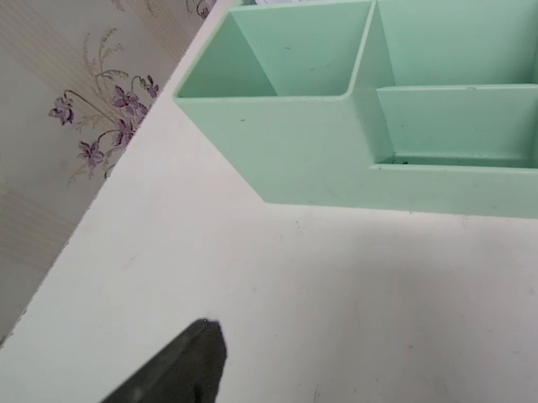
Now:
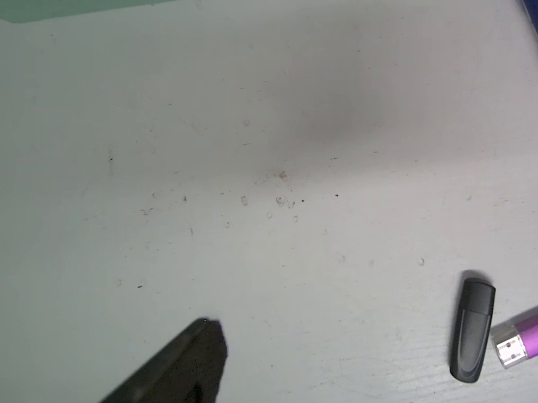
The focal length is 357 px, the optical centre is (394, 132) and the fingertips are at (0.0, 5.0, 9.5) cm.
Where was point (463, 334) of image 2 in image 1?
out of view
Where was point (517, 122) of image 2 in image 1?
out of view
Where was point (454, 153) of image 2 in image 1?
out of view
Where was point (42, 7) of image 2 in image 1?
[306, 195]
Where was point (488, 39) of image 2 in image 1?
out of view
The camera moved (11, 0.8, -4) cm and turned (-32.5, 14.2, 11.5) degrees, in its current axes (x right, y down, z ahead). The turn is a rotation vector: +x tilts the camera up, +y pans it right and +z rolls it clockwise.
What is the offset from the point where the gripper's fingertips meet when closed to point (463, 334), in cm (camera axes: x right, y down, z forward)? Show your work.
In image 1: out of view, so can't triangulate
Depth by eye ~ 20.2 cm
Right of the camera ~ 3.9 cm
Down from the camera ~ 10.8 cm
From the fingertips = (right, down, depth) - fingertips = (3.9, 10.8, 20.2) - (0.0, 5.0, 9.5) = (3.9, 5.8, 10.7) cm
Between the fingers? no
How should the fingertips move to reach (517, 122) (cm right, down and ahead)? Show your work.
In image 1: out of view, so can't triangulate
Depth by eye ~ 21.8 cm
Right of the camera = (x - centre x) * depth / focal length = (517 - 394) * 21.8 / 357 = 7.5 cm
Down from the camera = (y - centre y) * depth / focal length = (122 - 132) * 21.8 / 357 = -0.6 cm
From the fingertips = (right, down, depth) - fingertips = (7.5, -0.6, 21.8) - (0.0, 5.0, 9.5) = (7.5, -5.6, 12.3) cm
Between the fingers? no
